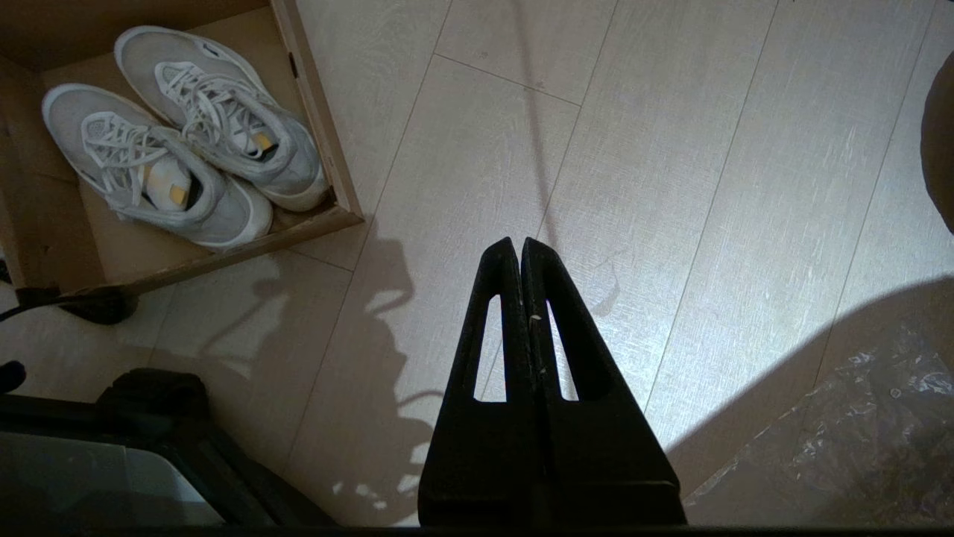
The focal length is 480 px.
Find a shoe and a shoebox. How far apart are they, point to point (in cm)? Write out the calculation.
Shoe: at (190, 77), depth ≈ 53.7 cm
Shoebox: at (77, 252), depth ≈ 55.9 cm
Offset across the image ≈ 24.4 cm
Depth offset = 55.9 - 53.7 = 2.2 cm
Total distance = sqrt(offset across the image^2 + depth offset^2) = sqrt(24.4^2 + 2.2^2) = 24.5 cm
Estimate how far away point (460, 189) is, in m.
0.605
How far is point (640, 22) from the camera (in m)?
0.605
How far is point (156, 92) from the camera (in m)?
0.542
